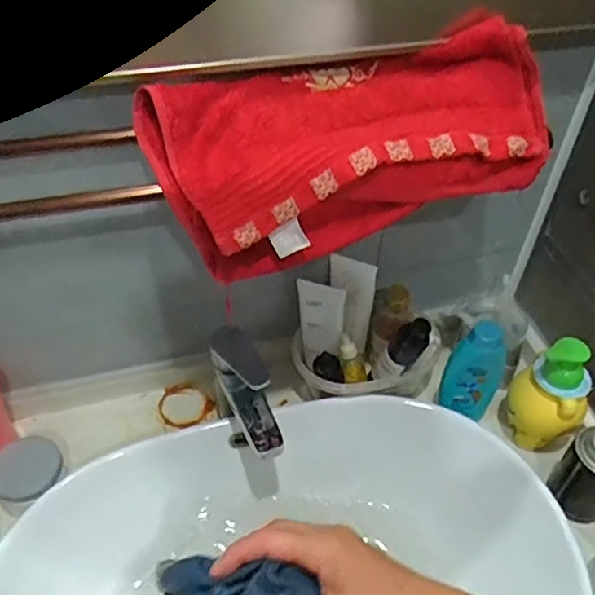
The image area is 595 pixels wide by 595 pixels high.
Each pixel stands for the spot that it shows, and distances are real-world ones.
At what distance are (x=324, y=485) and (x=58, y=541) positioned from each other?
0.298 m

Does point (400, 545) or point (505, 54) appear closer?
point (505, 54)

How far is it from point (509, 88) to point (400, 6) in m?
0.236

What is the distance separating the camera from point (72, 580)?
61.1 centimetres

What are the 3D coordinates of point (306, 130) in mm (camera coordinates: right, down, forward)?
(7, -137, 478)

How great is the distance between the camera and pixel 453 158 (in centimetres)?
47.8

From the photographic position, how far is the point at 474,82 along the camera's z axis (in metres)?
0.508

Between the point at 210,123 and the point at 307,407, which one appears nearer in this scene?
the point at 210,123

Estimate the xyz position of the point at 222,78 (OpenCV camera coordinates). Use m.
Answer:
(-0.061, -0.178, 0.478)

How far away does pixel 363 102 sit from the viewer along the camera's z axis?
0.493 metres

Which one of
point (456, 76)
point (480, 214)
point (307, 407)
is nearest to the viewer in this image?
point (456, 76)

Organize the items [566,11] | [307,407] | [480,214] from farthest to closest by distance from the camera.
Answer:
[480,214], [307,407], [566,11]

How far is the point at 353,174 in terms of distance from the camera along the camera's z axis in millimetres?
465

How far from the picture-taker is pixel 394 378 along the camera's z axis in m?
0.696

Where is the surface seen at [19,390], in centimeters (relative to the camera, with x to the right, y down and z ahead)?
(-34.9, 11.7, 73.7)

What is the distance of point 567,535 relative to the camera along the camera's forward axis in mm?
587

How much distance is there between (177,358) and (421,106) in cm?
44.7

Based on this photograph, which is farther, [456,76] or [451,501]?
[451,501]

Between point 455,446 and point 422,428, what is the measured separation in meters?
0.040

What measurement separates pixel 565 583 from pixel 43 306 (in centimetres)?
62.9

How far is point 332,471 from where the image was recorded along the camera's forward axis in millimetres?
694

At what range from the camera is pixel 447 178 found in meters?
0.485

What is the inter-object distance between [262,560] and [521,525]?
36.2cm
